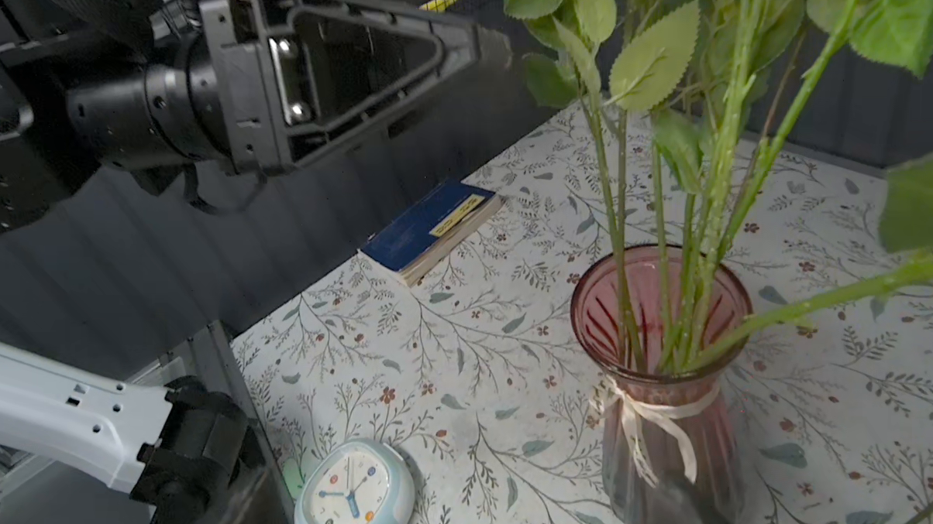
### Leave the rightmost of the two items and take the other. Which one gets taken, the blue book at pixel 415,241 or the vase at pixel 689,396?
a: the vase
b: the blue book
b

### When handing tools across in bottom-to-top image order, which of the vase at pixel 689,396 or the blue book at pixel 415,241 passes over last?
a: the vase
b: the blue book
b

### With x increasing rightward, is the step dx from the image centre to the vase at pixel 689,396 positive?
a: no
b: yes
b

